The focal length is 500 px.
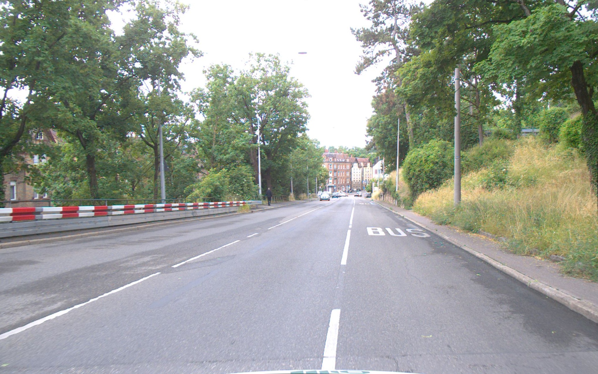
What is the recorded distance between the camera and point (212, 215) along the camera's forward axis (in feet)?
95.8

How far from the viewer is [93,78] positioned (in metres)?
18.4

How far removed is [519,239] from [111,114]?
20.8m

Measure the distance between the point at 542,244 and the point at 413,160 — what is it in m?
29.2

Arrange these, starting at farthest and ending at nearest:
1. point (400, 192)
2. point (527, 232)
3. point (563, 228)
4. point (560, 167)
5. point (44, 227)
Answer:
1. point (400, 192)
2. point (560, 167)
3. point (44, 227)
4. point (527, 232)
5. point (563, 228)

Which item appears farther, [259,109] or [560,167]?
[259,109]

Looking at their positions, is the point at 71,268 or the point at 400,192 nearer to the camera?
the point at 71,268

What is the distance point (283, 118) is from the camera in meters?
61.5

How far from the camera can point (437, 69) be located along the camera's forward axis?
18537 mm

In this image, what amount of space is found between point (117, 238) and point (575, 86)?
1524 centimetres

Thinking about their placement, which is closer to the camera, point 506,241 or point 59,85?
point 506,241

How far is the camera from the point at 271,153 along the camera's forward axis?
6626 cm

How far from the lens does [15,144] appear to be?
17.7 m

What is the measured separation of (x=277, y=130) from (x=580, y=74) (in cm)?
4897

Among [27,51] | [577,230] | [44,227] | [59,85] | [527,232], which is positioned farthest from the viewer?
[59,85]

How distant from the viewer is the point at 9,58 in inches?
654

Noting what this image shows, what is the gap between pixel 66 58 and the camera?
19.5 metres

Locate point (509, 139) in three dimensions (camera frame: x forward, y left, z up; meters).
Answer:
(43.42, -17.76, 3.68)

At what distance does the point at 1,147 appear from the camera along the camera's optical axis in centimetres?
1782

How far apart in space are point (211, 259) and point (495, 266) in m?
6.13

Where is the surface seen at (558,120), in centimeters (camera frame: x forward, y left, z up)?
(3526, -1783, 426)

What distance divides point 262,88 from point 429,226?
128 ft

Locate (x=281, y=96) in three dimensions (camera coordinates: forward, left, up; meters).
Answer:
(56.51, 2.49, 9.34)
